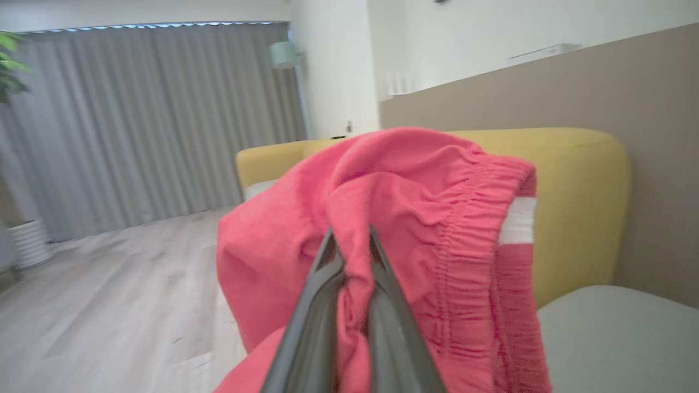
Prompt: Estimate depth: the spot at pixel <582, 137>. Answer in a sentence.
Response: It's roughly 0.62 m from the lens.

Prompt: Of the spot at pixel <615, 316> and the spot at pixel <354, 22>, is the latter farther from the camera? (yes/no)
Response: yes

Prompt: Checking: how far is the spot at pixel <78, 113> from my camera right now? Tell me briefly.
Response: Maybe 2.54 m.

Prompt: Camera distance of the spot at pixel <170, 292>? Answer in a sentence.
Response: It's about 1.46 m away.

Prompt: Give me the direct distance from the spot at pixel <615, 316> to the spot at pixel <78, 113>. Answer in a sentence.
Response: I'd say 3.99 m.

